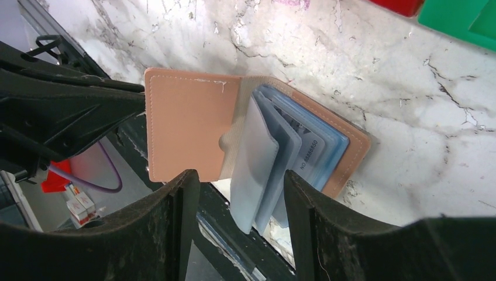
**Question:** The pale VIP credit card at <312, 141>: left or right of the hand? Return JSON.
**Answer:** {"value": "right"}

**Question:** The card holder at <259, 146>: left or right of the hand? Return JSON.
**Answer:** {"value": "right"}

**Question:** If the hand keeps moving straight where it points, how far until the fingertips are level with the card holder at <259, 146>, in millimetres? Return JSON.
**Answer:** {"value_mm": 13}

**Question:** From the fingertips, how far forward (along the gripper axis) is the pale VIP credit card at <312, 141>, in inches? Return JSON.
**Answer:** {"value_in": 0.5}

